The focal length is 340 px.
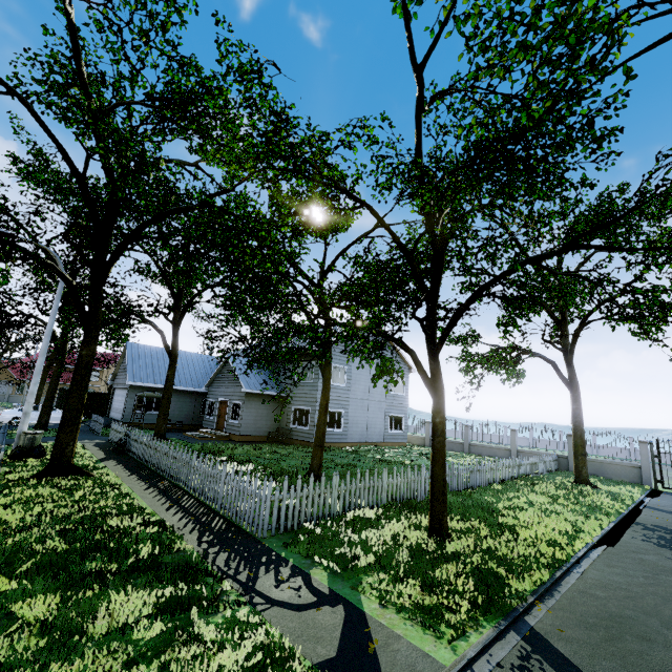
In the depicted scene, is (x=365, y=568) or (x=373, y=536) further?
(x=373, y=536)

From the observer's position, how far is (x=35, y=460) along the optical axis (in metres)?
12.5

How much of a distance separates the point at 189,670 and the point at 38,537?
453 cm

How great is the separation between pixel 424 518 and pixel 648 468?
1754 cm

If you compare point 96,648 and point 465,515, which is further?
point 465,515

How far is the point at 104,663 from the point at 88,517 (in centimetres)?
460

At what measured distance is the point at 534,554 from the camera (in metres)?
7.15

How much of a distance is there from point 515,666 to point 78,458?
1562 centimetres

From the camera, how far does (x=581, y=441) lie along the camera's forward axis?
16766 mm

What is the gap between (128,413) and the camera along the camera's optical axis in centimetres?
2467

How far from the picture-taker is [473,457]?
23.1 metres

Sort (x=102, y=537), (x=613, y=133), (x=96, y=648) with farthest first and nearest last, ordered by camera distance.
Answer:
(x=613, y=133) > (x=102, y=537) > (x=96, y=648)

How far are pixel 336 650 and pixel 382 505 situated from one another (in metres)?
5.80

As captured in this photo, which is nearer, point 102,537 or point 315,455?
point 102,537

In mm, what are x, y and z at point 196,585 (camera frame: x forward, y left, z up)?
(5066, 2098, -3760)

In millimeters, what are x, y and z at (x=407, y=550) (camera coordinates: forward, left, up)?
(6887, -1474, -4401)

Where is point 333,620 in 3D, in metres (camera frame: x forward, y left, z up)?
(4.52, 0.04, -3.82)

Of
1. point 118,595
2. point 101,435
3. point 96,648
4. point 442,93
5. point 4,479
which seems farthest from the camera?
point 101,435

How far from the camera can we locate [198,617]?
4.23 m

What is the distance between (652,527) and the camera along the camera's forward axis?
10.5 m

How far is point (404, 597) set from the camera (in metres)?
5.16

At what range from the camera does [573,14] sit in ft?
14.0

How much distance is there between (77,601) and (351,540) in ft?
15.4
